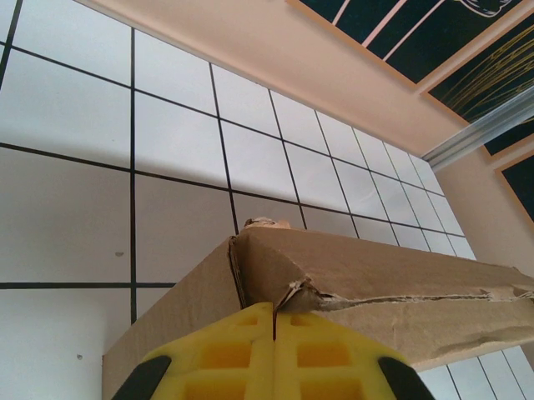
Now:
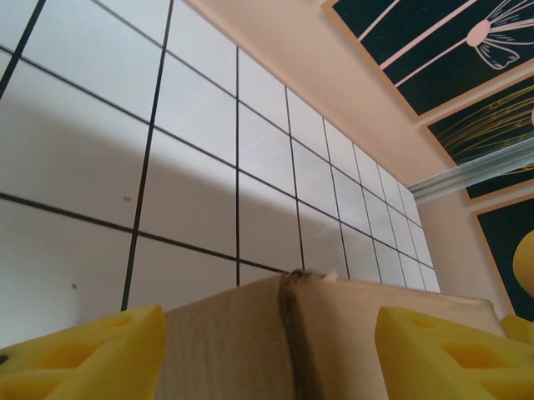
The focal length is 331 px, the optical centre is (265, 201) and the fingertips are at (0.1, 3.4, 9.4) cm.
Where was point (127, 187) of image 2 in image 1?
[117, 241]
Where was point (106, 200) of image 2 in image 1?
[98, 260]
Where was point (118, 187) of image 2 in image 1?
[108, 244]
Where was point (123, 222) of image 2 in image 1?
[119, 279]
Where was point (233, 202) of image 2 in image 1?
[231, 226]
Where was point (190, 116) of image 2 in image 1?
[171, 149]
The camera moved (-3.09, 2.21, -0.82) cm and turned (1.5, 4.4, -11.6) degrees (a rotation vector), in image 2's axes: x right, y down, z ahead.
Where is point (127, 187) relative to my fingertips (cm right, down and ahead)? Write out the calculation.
Same point in image 1: (117, 241)
Lens distortion: small
Corrected for the turn = (117, 241) rotated by (-1.5, -4.4, 11.6) degrees = (79, 217)
Disparity in x = 79 - 127 = -48 px
Pixels from centre = 79 - 265 = -186 px
Depth = (focal length * move right - pixels from centre * move ahead) / disparity = (331 * (-3.09) - (-186) * (-0.82)) / (-48) = (-1022.79 - 152.52) / (-48) = -1175.31 / (-48) = 24.5 cm
Right of the camera = (x - centre x) * depth / focal length = (127 - 265) * 24.5 / 331 = -10.2 cm
Down from the camera = (y - centre y) * depth / focal length = (187 - 201) * 24.5 / 331 = -1.0 cm
From the fingertips = (right, down, depth) - fingertips = (-10.2, -1.0, 24.5) - (0.1, 3.4, 9.4) = (-10.3, -4.4, 15.1) cm
Between the fingers? no
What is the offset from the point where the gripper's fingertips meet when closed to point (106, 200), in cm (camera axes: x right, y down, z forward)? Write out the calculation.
Same point in image 1: (98, 260)
Lens distortion: small
Corrected for the turn = (98, 260) rotated by (-1.5, -4.4, 11.6) degrees = (54, 233)
Disparity in x = 54 - 106 = -52 px
Pixels from centre = 54 - 265 = -211 px
Depth = (focal length * move right - pixels from centre * move ahead) / disparity = (331 * (-3.09) - (-211) * (-0.82)) / (-52) = (-1022.79 - 173.02) / (-52) = -1195.81 / (-52) = 23.0 cm
Right of the camera = (x - centre x) * depth / focal length = (106 - 265) * 23.0 / 331 = -11.0 cm
Down from the camera = (y - centre y) * depth / focal length = (200 - 201) * 23.0 / 331 = -0.1 cm
From the fingertips = (right, down, depth) - fingertips = (-11.0, -0.1, 23.0) - (0.1, 3.4, 9.4) = (-11.1, -3.5, 13.6) cm
Between the fingers? no
